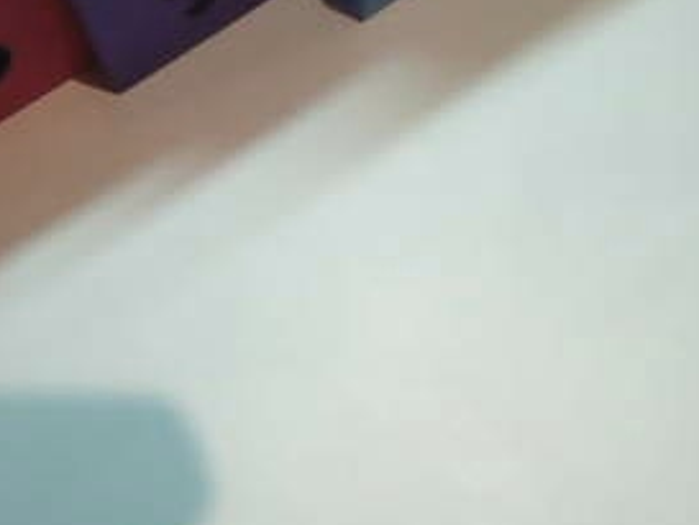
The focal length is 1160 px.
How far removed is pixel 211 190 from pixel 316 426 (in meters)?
0.053

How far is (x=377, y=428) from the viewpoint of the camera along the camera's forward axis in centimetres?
23.3

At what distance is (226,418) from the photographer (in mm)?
232

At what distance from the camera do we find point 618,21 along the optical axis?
252 millimetres

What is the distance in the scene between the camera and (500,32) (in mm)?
250

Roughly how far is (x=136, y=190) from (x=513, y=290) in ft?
0.264

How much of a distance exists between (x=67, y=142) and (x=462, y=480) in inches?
4.18

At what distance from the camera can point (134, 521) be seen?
0.228 meters

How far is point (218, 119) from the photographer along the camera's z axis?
24.4 centimetres

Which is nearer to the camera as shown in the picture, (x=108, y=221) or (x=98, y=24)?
(x=98, y=24)

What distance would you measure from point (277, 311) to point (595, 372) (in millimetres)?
66

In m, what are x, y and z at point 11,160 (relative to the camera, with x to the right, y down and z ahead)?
(-0.069, -0.021, 0.240)

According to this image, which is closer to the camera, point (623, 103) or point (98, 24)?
point (98, 24)

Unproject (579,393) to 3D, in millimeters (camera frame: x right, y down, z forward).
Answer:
(47, 27, 236)

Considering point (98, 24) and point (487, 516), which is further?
point (487, 516)

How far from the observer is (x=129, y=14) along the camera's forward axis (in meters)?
0.212

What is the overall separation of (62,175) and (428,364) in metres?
0.084

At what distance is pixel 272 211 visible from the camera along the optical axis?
24.0 centimetres

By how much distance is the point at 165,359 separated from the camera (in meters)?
0.234

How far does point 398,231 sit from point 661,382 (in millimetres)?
62

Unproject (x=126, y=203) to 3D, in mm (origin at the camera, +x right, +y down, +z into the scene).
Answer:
(-46, -12, 239)
